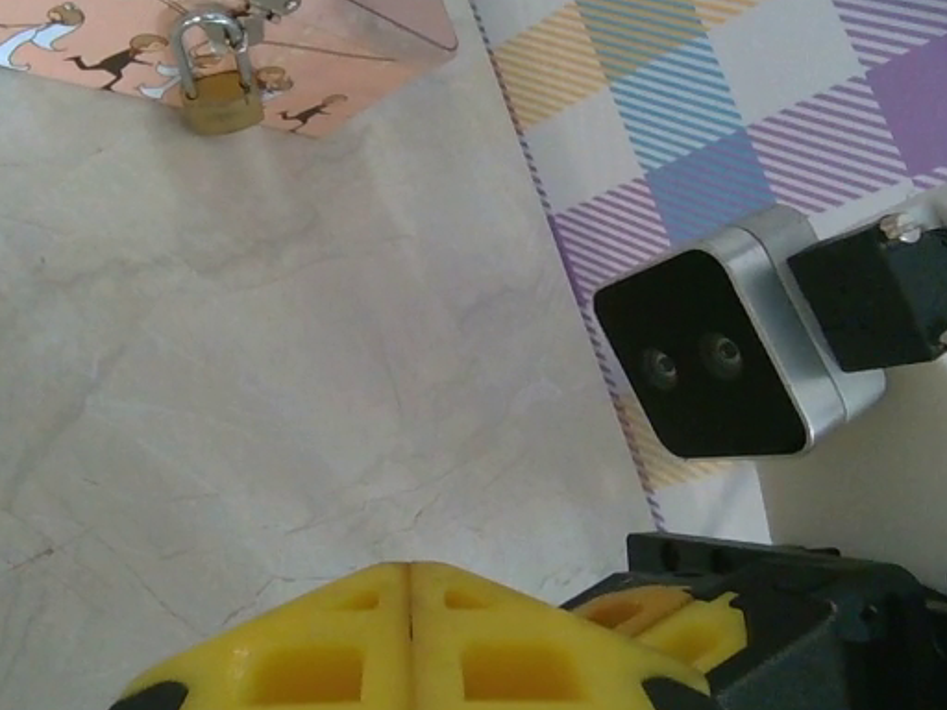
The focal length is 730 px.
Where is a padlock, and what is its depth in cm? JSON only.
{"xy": [222, 104], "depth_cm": 28.5}
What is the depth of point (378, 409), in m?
0.34
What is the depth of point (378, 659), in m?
0.07
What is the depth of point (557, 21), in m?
0.67
